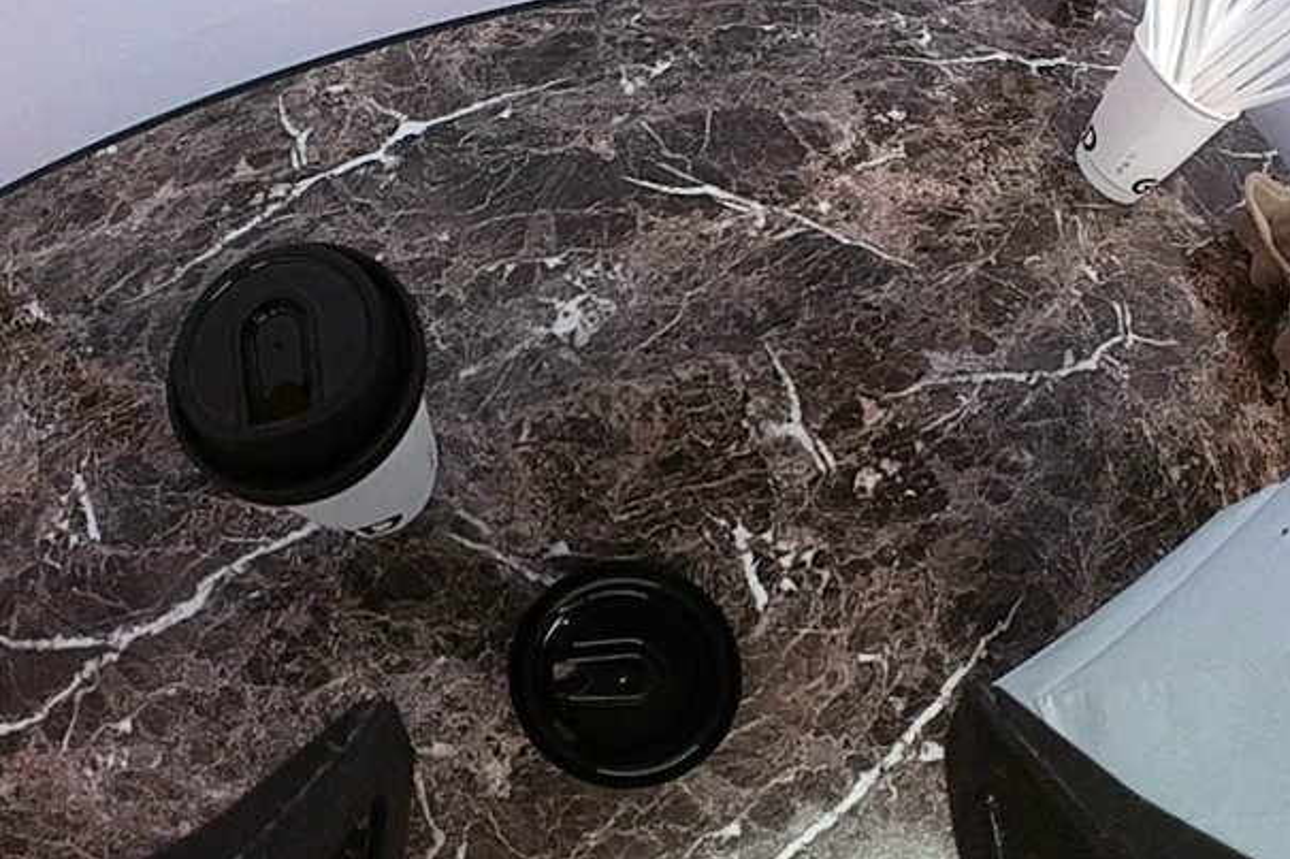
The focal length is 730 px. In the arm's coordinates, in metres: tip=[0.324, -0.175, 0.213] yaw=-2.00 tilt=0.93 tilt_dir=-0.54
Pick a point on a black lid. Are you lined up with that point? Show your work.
Black lid: at (627, 681)
Where the gripper would land if lowered vertically: (608, 733)
Error right in the image ≈ 0.007 m
Error up in the image ≈ 0.022 m
Image right, in the arm's axes = (cos(yaw), sin(yaw)) = (cos(-2.00), sin(-2.00)) = (-0.416, -0.909)
Image up, in the arm's axes = (-sin(yaw), cos(yaw)) = (0.909, -0.416)
Move = error right × image right + error up × image up = 0.007 × (-0.416, -0.909) + 0.022 × (0.909, -0.416) = (0.017, -0.016) m
Target = tip + move = (0.324, -0.175) + (0.017, -0.016) = (0.341, -0.191) m
Length of the move = √(0.017² + (-0.016)²) = 0.023 m
Lined up (within 0.02 m)? 0.023 ≥ 0.02, so no
